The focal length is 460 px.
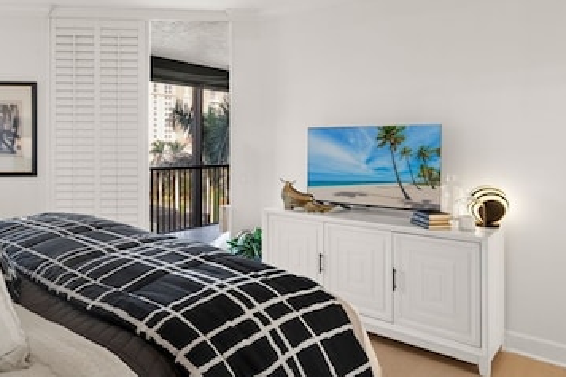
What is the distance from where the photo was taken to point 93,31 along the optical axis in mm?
4086

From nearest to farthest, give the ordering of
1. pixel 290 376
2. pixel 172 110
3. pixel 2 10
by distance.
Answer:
1. pixel 290 376
2. pixel 2 10
3. pixel 172 110

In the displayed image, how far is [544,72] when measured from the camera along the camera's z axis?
2911 millimetres

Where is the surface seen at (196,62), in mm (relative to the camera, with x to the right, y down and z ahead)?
(-1264, -1827, 6454)

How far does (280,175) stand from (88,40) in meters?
2.20

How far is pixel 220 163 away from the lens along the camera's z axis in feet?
23.1

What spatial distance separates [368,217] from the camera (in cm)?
343

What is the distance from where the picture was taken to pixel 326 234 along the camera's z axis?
3.37 m

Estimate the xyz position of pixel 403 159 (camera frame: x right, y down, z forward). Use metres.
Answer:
(0.85, -0.22, 3.35)

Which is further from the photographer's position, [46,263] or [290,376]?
[46,263]

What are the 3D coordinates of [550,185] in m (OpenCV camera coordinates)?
(1.63, -0.03, 2.94)

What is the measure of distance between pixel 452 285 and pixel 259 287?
1.83m

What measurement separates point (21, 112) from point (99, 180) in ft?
3.09

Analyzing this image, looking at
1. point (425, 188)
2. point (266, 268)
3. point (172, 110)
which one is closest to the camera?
point (266, 268)

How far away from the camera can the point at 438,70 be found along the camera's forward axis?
3.32 meters

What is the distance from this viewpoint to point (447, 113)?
130 inches

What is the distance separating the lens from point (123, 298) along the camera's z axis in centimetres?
128

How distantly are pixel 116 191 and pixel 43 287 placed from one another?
9.49ft

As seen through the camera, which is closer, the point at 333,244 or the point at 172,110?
the point at 333,244

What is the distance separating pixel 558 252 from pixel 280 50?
2664mm

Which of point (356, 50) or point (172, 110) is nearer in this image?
point (356, 50)

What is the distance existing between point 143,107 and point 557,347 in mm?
3637

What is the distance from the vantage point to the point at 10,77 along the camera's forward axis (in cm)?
399
